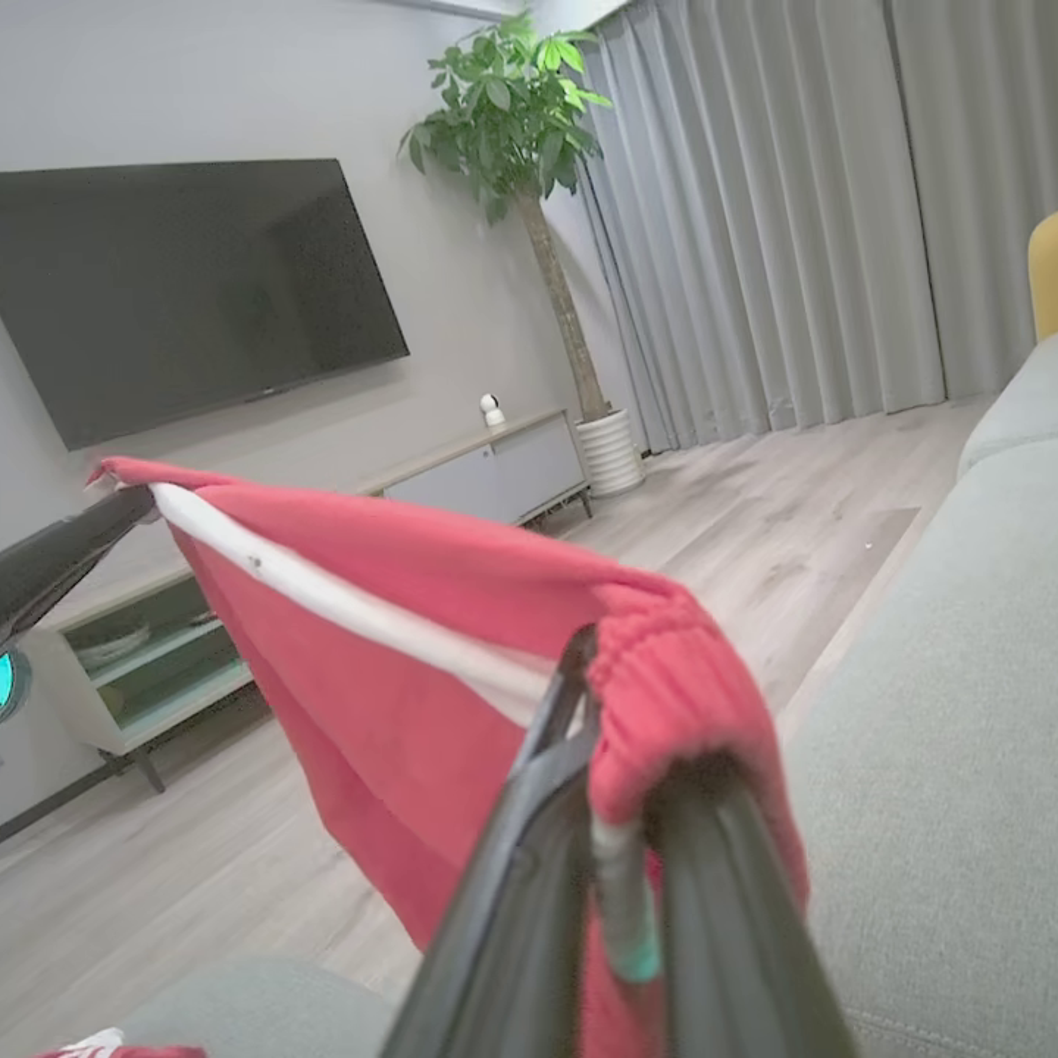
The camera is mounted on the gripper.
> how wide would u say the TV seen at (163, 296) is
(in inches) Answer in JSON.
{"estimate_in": 28.9}
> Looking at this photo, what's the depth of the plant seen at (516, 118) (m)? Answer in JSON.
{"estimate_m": 2.953}
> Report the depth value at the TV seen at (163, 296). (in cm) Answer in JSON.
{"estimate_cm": 213.5}
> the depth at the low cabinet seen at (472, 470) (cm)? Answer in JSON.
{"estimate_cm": 268.9}
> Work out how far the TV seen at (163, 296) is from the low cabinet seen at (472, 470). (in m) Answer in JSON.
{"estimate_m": 1.080}
